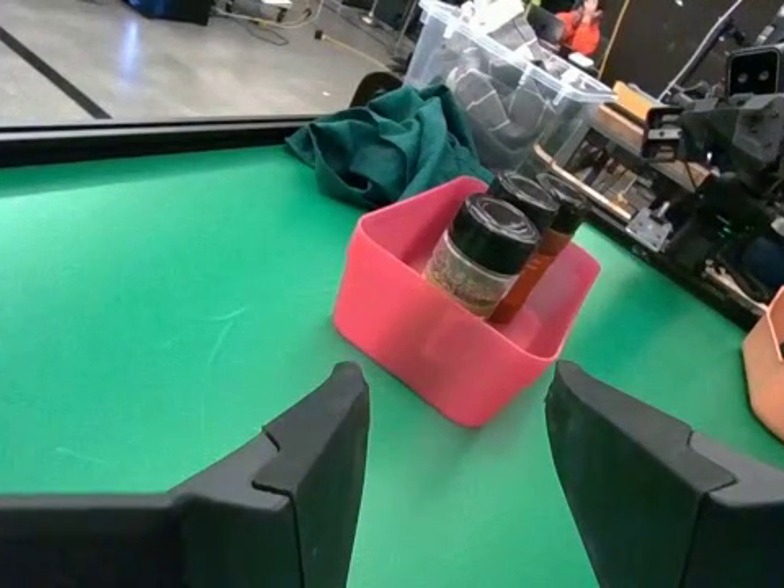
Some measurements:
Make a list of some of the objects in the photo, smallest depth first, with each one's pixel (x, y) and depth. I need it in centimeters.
- spice jar: [477, 260]; 28.3 cm
- pink plastic bin: [467, 368]; 30.0 cm
- spice jar: [531, 198]; 34.4 cm
- dark green cloth: [409, 141]; 49.6 cm
- clear plastic storage box: [515, 95]; 60.2 cm

